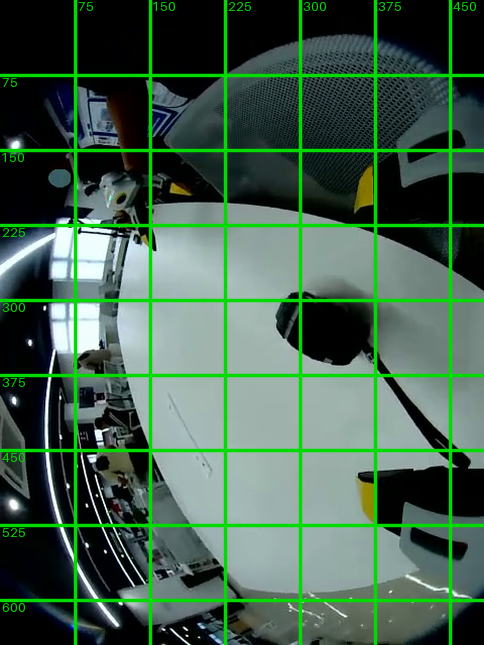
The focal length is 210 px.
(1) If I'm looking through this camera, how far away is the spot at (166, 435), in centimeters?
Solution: About 70.7 centimeters from the camera.
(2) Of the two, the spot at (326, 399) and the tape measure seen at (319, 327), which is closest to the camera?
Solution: The tape measure seen at (319, 327) is closer.
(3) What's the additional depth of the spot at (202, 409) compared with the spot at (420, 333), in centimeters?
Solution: The spot at (202, 409) sits 31.0 centimeters further back.
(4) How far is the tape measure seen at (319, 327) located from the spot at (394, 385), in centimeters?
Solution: It's about 11.1 centimeters.
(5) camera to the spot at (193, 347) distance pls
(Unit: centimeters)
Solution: Roughly 50.0 centimeters.
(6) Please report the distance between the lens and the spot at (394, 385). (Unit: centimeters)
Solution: The spot at (394, 385) sits about 18.6 centimeters away.
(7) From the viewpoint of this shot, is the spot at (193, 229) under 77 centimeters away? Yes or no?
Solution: yes
